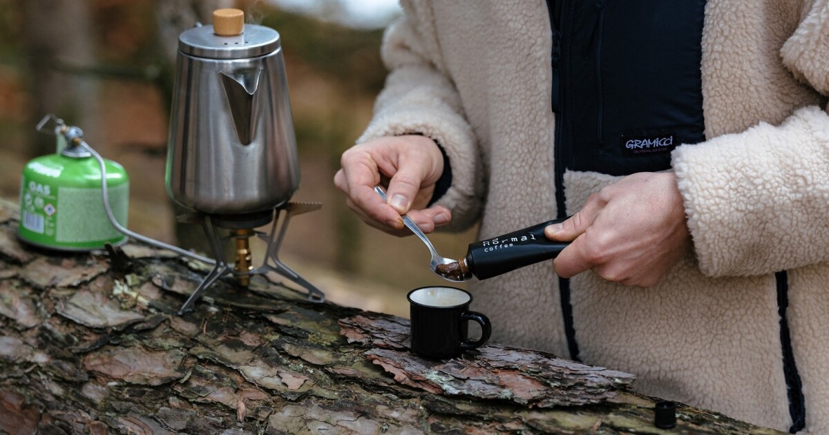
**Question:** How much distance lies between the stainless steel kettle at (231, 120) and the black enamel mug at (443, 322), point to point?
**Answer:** About 0.268 metres

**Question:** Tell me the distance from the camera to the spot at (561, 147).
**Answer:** About 1.053 metres

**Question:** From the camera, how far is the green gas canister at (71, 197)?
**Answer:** About 1.216 metres

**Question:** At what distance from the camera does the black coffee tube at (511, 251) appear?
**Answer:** About 0.982 metres

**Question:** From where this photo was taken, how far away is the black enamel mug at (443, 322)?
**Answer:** About 0.987 metres

